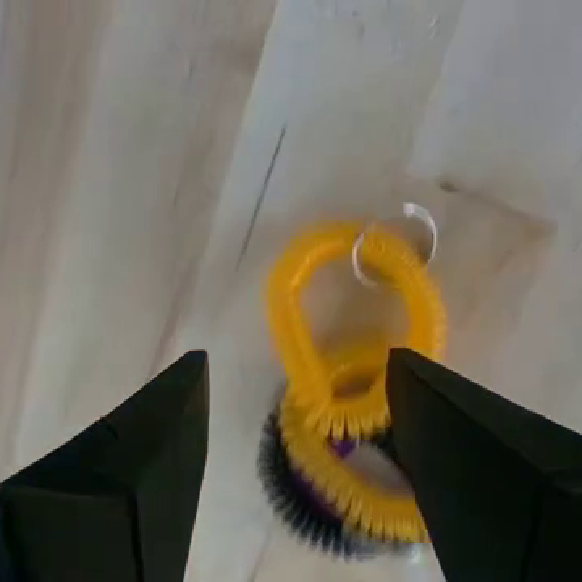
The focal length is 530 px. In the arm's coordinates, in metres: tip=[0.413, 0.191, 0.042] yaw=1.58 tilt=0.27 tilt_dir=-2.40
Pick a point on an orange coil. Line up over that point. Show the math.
Orange coil: at (350, 330)
Going straight down, the gripper lands at: (317, 347)
Gap right in the image ~ 0.008 m
Gap up in the image ~ 0.001 m
Image right, in the arm's axes = (cos(yaw), sin(yaw)) = (cos(1.58), sin(1.58)) = (-0.009, 1.000)
Image up, in the arm's axes = (-sin(yaw), cos(yaw)) = (-1.000, -0.009)
Move = gap right * image right + gap up * image up = 0.008 * (-0.009, 1.000) + 0.001 * (-1.000, -0.009) = (-0.001, 0.008) m
Goal = tip + move = (0.413, 0.191) + (-0.001, 0.008) = (0.412, 0.199) m
Length of the move = sqrt((-0.001)**2 + 0.008**2) = 0.008 m
Already lined up (within 0.02 m)? 0.008 < 0.02, so yes
